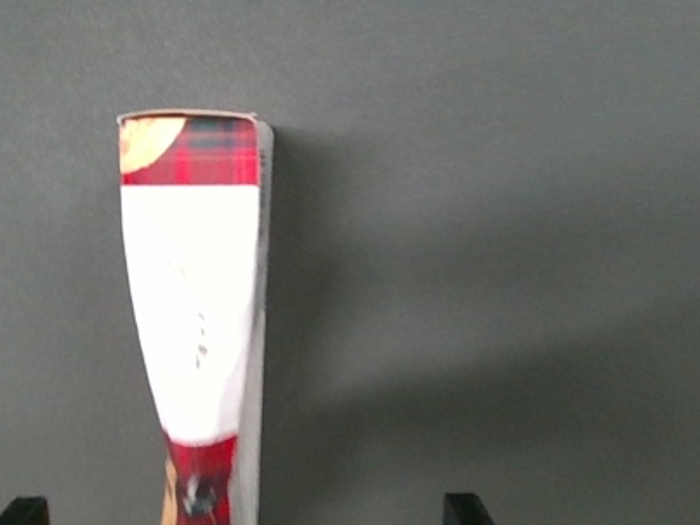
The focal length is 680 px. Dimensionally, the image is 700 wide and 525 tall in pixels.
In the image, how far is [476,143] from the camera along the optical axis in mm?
262

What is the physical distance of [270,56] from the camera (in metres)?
0.26

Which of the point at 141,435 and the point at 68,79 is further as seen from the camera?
the point at 141,435

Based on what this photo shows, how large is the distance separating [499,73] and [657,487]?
0.582 feet

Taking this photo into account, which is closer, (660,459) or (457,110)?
(457,110)

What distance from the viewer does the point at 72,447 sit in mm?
277

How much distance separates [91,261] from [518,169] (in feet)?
0.56

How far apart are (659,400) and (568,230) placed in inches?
3.08

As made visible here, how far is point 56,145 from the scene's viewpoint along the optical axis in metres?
0.26

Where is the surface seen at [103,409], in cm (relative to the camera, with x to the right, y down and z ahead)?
(-10.4, 6.2, 27.5)

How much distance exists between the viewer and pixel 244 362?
0.607 ft

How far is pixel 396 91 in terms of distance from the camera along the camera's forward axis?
259 mm

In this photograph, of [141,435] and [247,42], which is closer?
[247,42]

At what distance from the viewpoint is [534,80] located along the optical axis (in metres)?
0.26

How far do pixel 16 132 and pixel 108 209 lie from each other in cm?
4.7

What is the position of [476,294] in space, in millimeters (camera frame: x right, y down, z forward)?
(49, 13, 270)

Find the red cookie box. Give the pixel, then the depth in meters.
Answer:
[197, 397], 0.179 meters

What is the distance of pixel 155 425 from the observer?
0.28m
